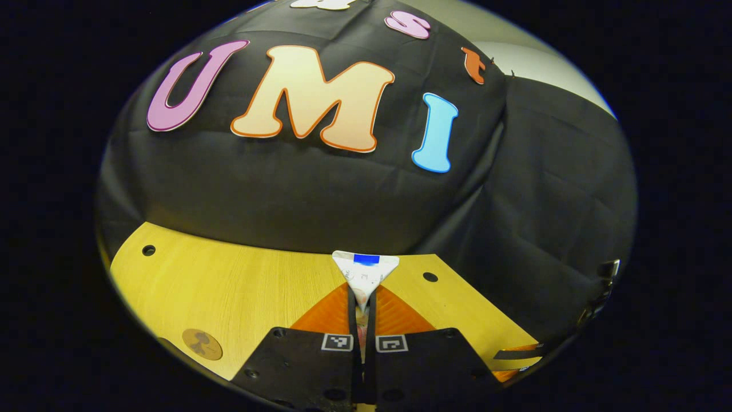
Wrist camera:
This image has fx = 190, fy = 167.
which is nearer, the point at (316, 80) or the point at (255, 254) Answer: The point at (316, 80).
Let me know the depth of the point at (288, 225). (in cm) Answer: 44.7 centimeters.
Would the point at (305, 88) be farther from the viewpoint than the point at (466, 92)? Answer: No.
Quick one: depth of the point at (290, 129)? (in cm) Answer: 34.1 centimeters.
